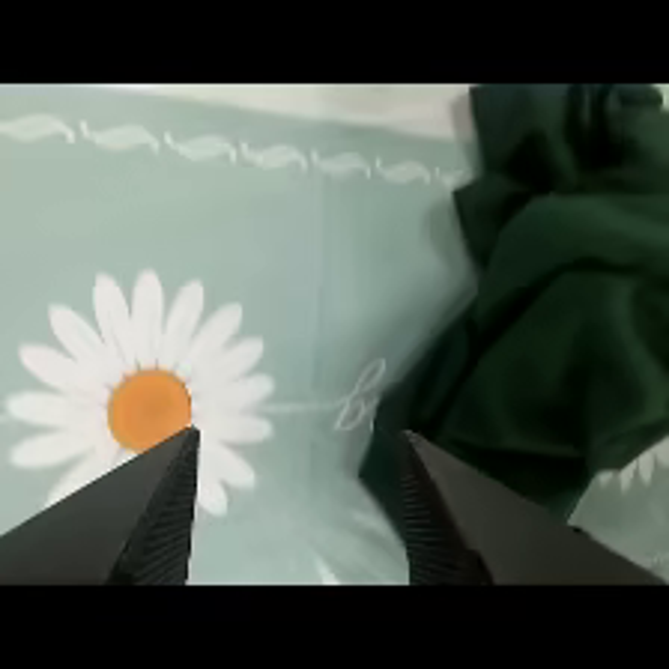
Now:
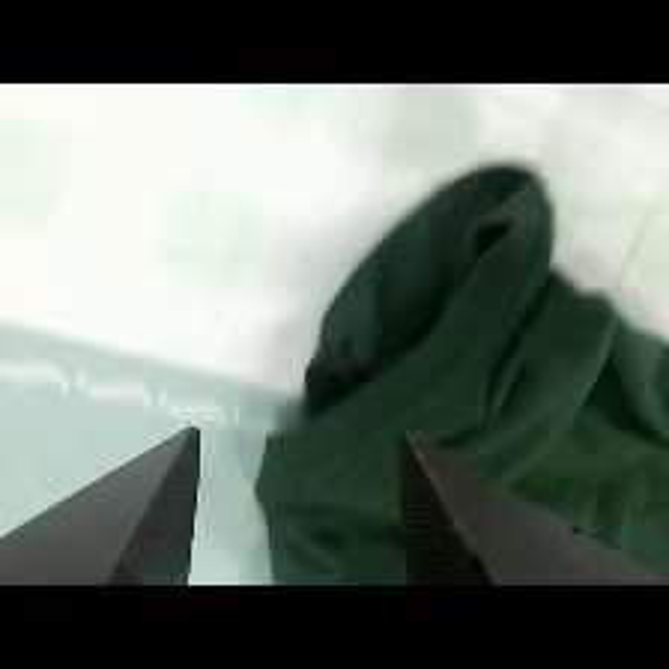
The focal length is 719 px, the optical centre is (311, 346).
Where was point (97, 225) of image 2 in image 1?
out of view
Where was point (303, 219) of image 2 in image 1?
out of view
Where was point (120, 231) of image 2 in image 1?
out of view
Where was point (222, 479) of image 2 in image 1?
out of view
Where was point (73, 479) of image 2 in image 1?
out of view
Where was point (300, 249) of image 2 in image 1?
out of view
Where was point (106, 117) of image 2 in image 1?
out of view
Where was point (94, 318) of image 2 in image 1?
out of view
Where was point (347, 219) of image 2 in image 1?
out of view
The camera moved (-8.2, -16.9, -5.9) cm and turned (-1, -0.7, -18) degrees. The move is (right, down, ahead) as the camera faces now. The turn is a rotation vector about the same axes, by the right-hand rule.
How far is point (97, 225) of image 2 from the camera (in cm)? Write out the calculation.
In image 1: out of view, so can't triangulate
Estimated depth: about 27.9 cm
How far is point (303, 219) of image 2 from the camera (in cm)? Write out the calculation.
In image 1: out of view, so can't triangulate
Estimated depth: about 30.9 cm
